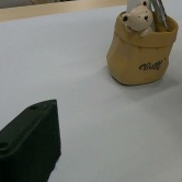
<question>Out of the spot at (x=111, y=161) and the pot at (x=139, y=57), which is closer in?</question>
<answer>The spot at (x=111, y=161) is in front.</answer>
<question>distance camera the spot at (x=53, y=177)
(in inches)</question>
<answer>Roughly 8.4in from the viewpoint.</answer>
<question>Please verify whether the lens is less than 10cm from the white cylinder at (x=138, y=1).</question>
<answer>No.</answer>
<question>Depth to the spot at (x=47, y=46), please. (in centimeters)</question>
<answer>I'd say 37.4cm.</answer>
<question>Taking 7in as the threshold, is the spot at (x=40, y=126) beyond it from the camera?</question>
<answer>No.</answer>
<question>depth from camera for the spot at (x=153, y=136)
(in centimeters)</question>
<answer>25.1cm from the camera.</answer>
